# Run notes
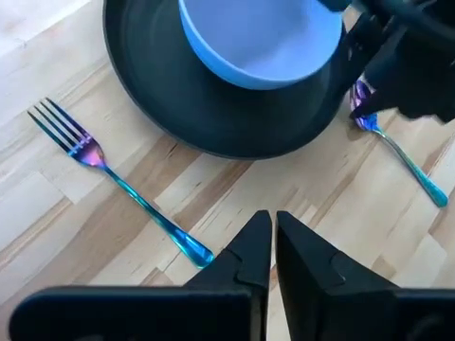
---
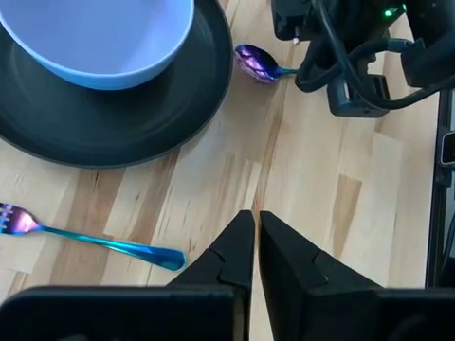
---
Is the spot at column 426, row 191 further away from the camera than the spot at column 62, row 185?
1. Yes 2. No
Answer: 1
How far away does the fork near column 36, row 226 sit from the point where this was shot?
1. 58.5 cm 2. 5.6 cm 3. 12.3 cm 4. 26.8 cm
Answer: 4
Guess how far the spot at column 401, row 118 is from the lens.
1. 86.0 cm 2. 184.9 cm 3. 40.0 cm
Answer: 3
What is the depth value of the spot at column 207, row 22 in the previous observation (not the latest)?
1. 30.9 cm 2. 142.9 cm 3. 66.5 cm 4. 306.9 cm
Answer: 1
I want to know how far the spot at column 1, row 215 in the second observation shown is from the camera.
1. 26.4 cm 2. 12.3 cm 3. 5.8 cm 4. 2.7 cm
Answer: 1
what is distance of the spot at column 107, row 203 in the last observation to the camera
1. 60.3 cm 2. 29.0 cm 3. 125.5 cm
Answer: 2
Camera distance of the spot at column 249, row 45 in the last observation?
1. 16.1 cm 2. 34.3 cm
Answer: 2
